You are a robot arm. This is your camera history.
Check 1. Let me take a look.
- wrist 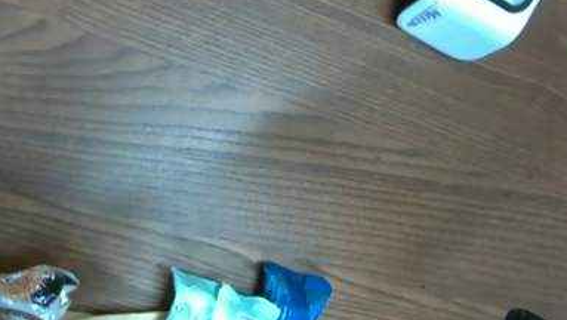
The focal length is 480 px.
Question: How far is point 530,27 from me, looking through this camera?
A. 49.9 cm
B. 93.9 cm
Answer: A.

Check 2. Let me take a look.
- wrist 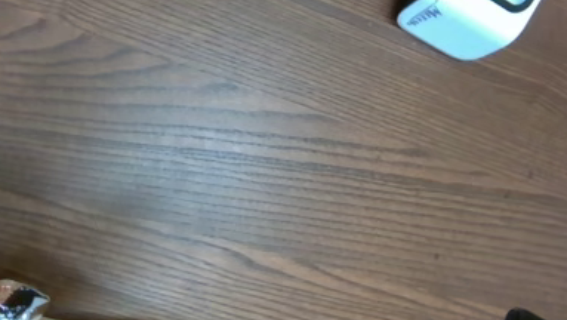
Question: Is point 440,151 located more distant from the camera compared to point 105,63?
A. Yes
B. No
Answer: A.

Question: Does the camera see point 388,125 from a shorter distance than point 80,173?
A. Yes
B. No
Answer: B.

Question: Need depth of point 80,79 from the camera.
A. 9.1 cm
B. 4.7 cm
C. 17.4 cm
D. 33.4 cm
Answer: D.

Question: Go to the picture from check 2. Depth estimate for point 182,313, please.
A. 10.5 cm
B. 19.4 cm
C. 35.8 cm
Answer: C.

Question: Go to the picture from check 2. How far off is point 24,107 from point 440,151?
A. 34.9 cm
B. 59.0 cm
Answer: A.

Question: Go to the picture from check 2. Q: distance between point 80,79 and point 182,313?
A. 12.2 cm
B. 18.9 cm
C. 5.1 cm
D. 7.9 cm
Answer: B.

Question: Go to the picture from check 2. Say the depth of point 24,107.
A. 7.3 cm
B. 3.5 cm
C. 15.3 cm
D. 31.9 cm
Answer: D.

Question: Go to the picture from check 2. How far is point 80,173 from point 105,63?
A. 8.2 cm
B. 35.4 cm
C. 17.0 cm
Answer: A.

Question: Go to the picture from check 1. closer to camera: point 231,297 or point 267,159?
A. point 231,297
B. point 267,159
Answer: A.

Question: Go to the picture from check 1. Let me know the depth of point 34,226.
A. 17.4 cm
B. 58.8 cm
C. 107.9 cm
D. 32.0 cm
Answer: D.

